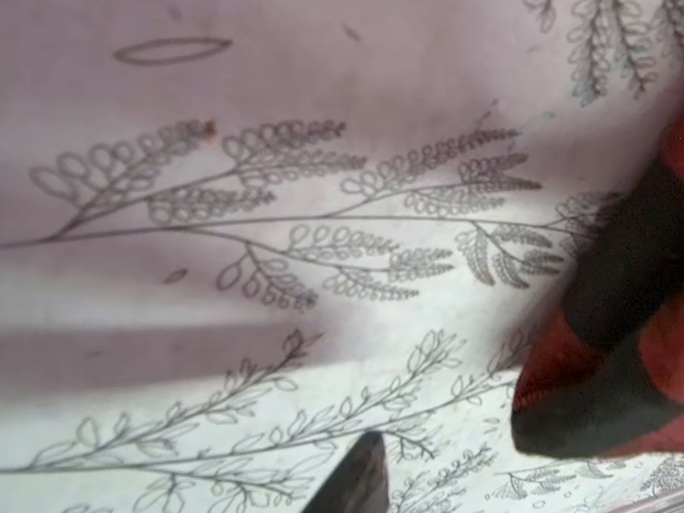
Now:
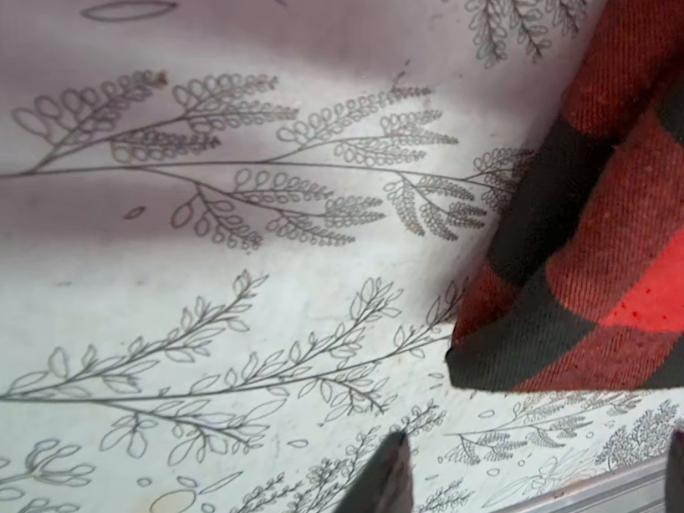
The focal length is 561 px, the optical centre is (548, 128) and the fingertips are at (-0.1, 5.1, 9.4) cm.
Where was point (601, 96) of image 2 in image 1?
out of view
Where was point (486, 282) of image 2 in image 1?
[559, 338]
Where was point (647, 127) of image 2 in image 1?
out of view
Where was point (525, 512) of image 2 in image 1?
out of view
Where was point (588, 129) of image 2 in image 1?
out of view
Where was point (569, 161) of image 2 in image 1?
[670, 216]
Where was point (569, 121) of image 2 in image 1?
[673, 170]
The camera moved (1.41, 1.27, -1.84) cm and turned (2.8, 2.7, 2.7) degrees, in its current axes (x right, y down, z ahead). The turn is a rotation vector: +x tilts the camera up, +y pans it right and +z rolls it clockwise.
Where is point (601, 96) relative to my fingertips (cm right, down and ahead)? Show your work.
Same point in image 1: out of view, so can't triangulate
Estimated depth ≈ 11.9 cm
Right of the camera = (x − centre x) × depth ÷ focal length = (601 − 548) × 11.9 ÷ 561 = 1.1 cm
Down from the camera = (y − centre y) × depth ÷ focal length = (96 − 128) × 11.9 ÷ 561 = -0.7 cm
Offset = (right, down, depth) − fingertips = (1.1, -0.7, 11.9) − (-0.1, 5.1, 9.4) = (1.2, -5.8, 2.5) cm
Between the fingers? no
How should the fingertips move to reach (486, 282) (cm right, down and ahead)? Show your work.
Same point in image 1: (559, 338)
Lens distortion: small
Corrected for the turn = (559, 338) rotated by (-2.8, -2.7, -2.7) degrees = (543, 370)
Disparity in y = 370 − 282 = 88 px
Pixels from centre = 370 − 128 = 242 px
Depth = (focal length × move down − pixels from centre × move ahead) ÷ disparity = (561 × 1.27 − 242 × (-1.84)) ÷ 88 = (712.47 − (-445.28)) ÷ 88 = 1157.75 ÷ 88 = 13.2 cm
Right of the camera ≈ -1.5 cm
Down from the camera ≈ 3.4 cm
Offset = (right, down, depth) − fingertips = (-1.5, 3.4, 13.2) − (-0.1, 5.1, 9.4) = (-1.4, -1.7, 3.8) cm
Between the fingers? no
